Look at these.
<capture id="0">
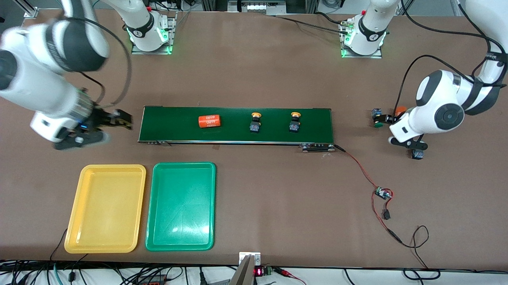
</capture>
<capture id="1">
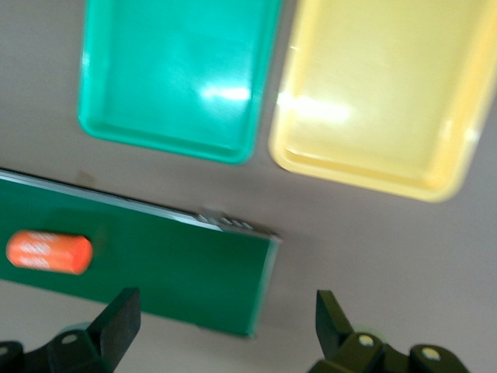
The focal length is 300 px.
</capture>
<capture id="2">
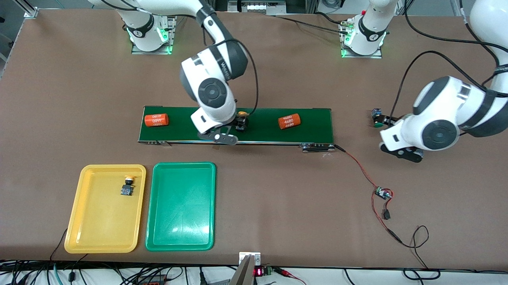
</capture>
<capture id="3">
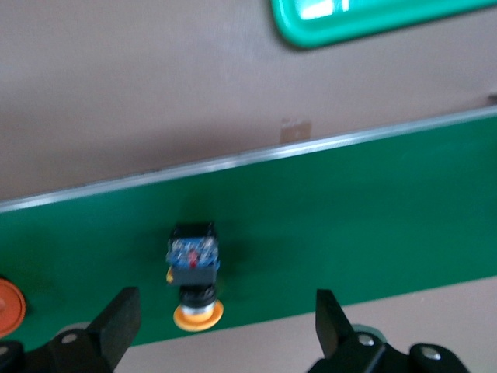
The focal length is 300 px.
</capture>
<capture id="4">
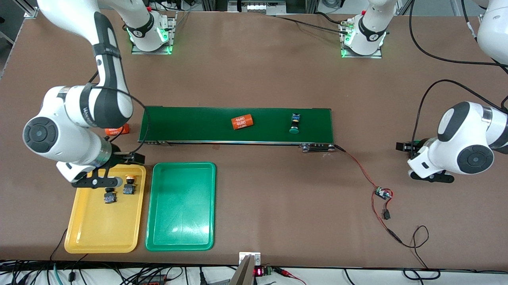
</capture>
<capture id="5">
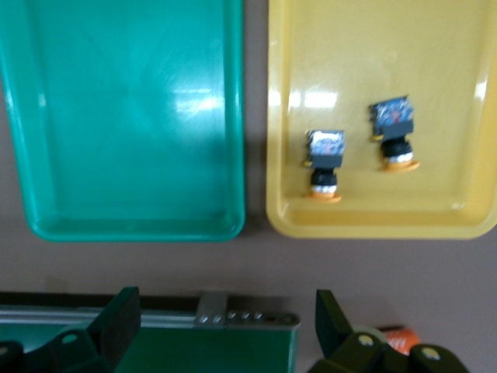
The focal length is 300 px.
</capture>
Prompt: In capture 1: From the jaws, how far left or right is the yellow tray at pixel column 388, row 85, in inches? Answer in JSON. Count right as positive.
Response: {"right_in": 8.1}

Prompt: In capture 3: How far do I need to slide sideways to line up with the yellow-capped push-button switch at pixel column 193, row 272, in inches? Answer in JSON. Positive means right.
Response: {"right_in": -1.2}

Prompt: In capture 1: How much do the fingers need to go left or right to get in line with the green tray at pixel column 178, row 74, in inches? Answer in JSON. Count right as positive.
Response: {"right_in": -3.5}

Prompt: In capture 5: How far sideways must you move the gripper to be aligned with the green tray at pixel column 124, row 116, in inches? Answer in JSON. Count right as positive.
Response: {"right_in": -5.2}

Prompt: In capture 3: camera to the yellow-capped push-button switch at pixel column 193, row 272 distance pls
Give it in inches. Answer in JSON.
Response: {"value_in": 8.7}

